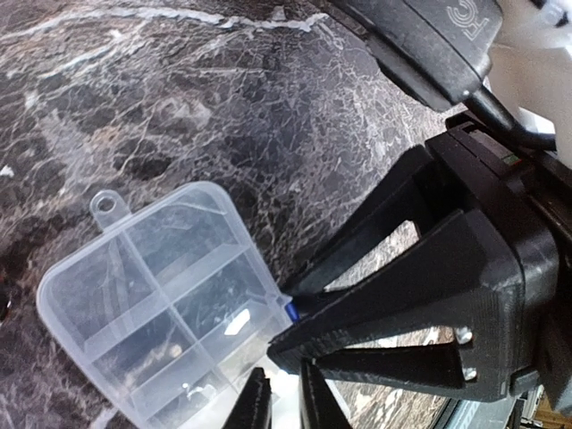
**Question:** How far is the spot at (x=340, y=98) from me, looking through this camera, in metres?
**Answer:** 0.155 metres.

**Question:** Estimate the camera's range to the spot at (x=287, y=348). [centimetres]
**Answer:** 8.8 centimetres.

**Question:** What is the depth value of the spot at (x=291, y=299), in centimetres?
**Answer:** 11.9 centimetres.

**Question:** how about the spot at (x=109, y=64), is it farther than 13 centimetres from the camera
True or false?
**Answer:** False.

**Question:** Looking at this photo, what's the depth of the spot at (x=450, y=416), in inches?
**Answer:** 9.4 inches.

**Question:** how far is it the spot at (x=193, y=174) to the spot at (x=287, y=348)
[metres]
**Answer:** 0.067 metres.

